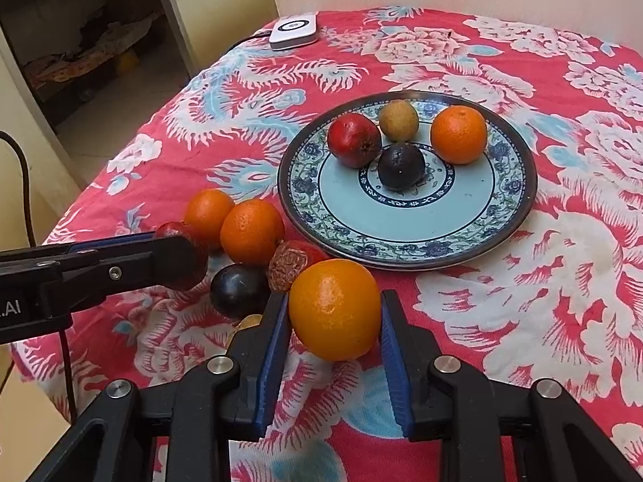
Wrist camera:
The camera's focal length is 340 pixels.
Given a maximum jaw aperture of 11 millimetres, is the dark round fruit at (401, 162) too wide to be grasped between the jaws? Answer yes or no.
Yes
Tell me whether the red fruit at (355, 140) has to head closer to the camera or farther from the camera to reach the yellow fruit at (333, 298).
Closer
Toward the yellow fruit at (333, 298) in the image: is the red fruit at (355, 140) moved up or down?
Down
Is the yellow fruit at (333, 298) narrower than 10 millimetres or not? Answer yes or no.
No
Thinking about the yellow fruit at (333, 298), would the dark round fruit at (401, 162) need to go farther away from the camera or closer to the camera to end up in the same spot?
Closer
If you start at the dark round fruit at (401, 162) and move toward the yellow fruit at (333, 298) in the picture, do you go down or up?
Down
